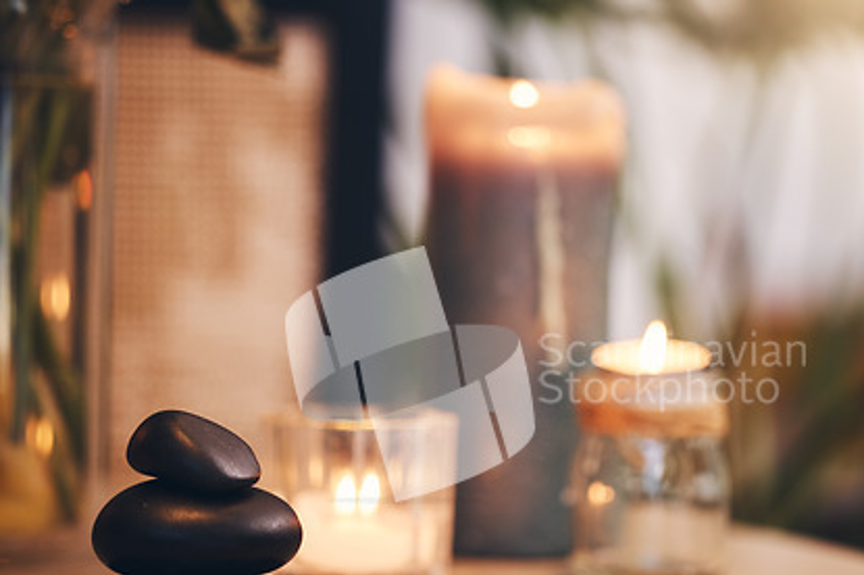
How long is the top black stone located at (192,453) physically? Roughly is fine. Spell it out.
thirty-nine millimetres
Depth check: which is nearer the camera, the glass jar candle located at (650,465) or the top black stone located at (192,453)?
the top black stone
